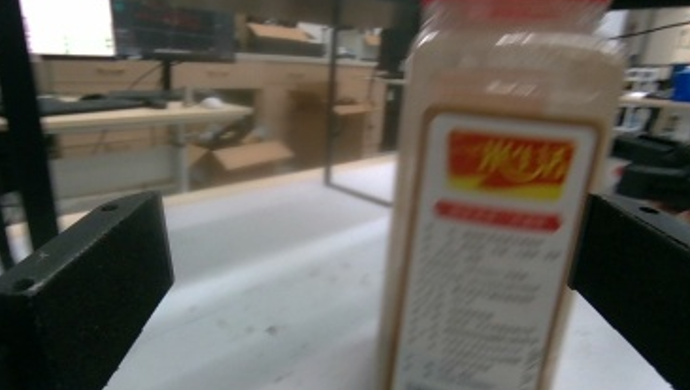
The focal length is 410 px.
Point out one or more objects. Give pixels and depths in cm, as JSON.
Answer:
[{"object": "jar", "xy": [494, 219], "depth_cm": 13.9}]

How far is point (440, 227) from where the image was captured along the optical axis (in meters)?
0.145

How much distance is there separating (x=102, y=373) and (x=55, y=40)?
165.4 centimetres

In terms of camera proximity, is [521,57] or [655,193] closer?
[521,57]

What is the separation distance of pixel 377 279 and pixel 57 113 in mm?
1259

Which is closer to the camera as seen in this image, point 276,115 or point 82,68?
point 82,68

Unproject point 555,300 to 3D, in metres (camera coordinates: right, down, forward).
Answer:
(0.073, 0.037, 0.145)

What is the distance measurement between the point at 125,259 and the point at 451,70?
0.109 m

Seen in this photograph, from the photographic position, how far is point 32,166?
0.152 metres

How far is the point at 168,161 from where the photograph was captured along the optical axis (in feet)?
5.981

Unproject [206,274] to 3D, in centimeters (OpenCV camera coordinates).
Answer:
(-10.7, 6.1, 31.2)

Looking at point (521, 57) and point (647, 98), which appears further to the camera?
point (647, 98)

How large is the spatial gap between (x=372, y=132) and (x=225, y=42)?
1412 millimetres

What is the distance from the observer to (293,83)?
9.634 ft

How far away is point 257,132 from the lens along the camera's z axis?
265.6 cm

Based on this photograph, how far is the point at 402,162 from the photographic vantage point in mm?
150

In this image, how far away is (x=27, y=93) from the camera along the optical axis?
0.143m

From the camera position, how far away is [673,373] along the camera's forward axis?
72 mm
